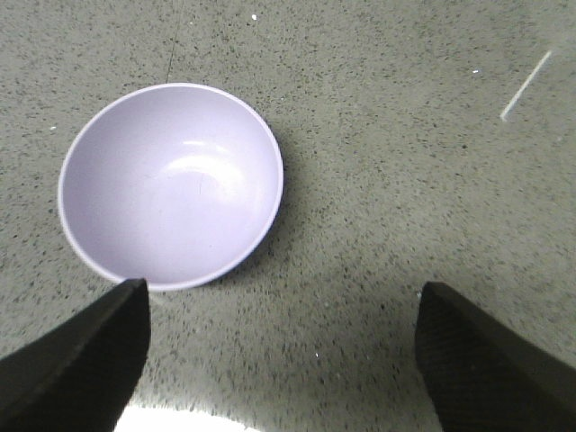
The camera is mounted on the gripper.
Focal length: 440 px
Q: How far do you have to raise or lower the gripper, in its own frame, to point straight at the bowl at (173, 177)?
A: 26 mm down
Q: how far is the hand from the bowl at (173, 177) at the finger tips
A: 215 mm
